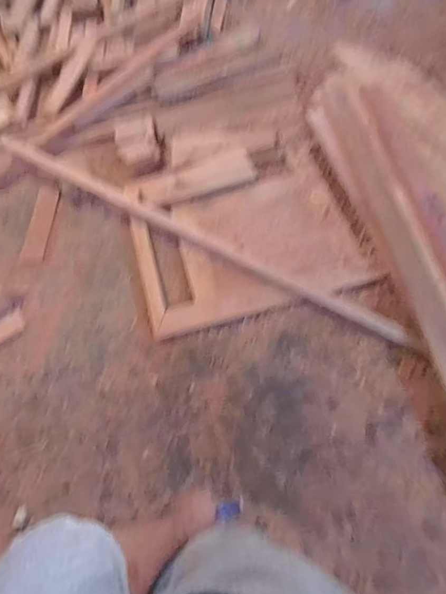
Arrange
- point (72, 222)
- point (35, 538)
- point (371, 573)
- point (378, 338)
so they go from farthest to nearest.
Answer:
1. point (72, 222)
2. point (378, 338)
3. point (371, 573)
4. point (35, 538)

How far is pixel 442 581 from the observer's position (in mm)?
1343

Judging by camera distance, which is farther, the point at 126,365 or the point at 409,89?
the point at 409,89

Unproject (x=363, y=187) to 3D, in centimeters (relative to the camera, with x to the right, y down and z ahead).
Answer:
(60.3, -48.8, 174.0)

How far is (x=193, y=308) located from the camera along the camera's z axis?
5.237 ft

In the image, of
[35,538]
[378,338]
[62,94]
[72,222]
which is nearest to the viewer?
[35,538]

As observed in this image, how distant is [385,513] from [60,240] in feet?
5.117

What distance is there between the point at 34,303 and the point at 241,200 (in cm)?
96.7

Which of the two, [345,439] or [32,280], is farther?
[32,280]

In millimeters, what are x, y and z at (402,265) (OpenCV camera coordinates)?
(691, -140, 1616)

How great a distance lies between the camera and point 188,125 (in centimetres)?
193.6

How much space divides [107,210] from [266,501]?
128.6cm

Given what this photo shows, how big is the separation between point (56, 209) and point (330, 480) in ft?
5.041

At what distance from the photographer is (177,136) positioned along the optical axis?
188.8 centimetres

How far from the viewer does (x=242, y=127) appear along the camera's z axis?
1.916 meters

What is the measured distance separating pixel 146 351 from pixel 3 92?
68.46 inches

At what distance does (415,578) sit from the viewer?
1.344m

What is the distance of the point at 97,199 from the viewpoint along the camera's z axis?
5.821 feet

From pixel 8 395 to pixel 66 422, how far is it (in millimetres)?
252

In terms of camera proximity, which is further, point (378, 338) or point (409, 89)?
point (409, 89)

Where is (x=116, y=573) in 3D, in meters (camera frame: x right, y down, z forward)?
(-0.086, 0.213, 0.344)

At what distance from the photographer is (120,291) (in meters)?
1.617

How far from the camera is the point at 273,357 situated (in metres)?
1.550
